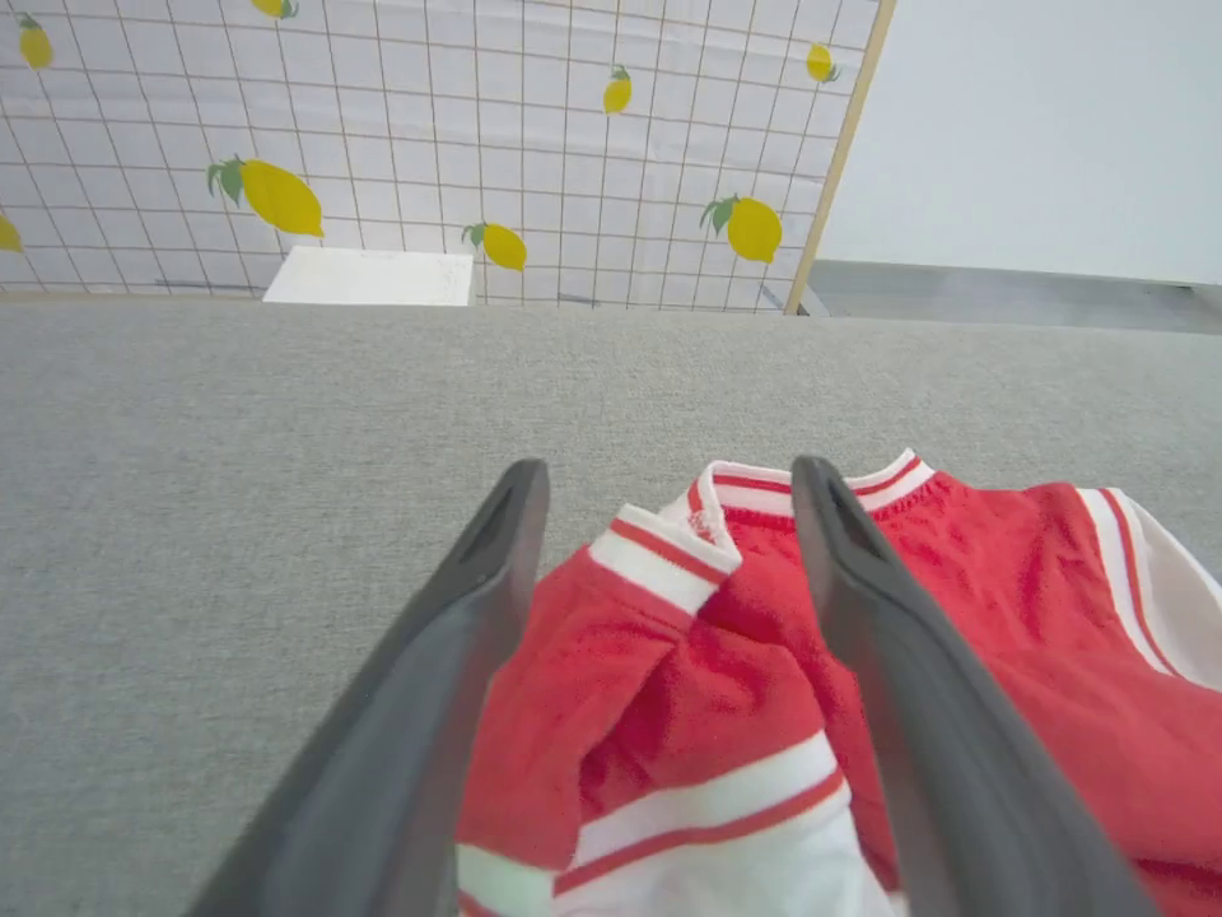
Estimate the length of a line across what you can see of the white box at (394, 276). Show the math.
True size: about 22.8 cm
Endpoints: (276, 273), (473, 279)
Apparent size = sqrt((473 - 276)^2 + (279 - 273)^2) = 197 px
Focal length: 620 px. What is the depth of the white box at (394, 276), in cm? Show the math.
Distance = focal length * true size / apparent size = 620 * 22.8 / 197 = 71.8 cm
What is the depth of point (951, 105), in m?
0.941
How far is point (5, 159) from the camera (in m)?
0.636
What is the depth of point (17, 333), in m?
0.265
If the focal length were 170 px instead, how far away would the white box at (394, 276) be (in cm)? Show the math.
Distance = focal length * true size / apparent size = 170 * 22.8 / 197 = 19.7 cm
